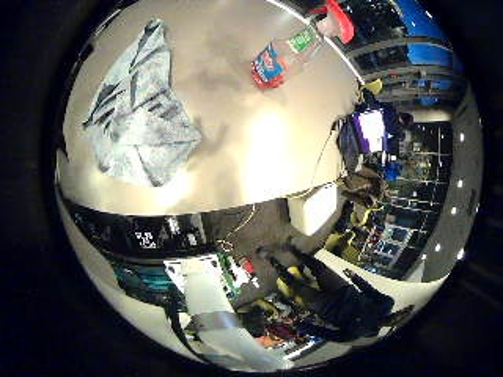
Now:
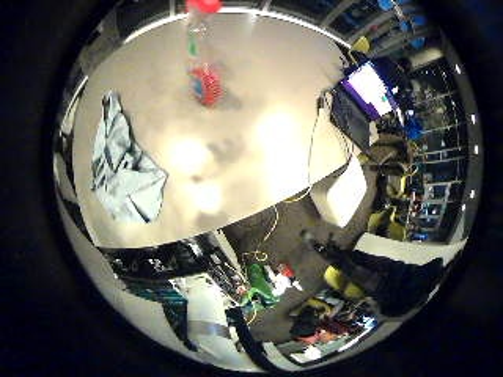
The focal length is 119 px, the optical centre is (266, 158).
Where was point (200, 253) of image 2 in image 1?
[177, 231]
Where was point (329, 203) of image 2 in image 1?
[304, 211]
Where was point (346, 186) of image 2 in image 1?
[323, 200]
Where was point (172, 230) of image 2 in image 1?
[180, 201]
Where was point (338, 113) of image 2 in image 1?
[343, 138]
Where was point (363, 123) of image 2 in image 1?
[356, 153]
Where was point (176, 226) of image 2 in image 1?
[186, 199]
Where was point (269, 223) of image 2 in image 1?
[244, 216]
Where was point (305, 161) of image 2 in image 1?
[313, 167]
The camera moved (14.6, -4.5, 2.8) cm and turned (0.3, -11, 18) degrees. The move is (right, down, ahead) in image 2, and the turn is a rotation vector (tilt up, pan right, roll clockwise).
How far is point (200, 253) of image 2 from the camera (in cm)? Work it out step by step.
In image 1: (177, 231)
Lens distortion: too large to triangulate
Depth ≈ 50.3 cm
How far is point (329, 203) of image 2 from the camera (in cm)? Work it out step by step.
In image 1: (304, 211)
Lens distortion: too large to triangulate
Depth ≈ 91.2 cm
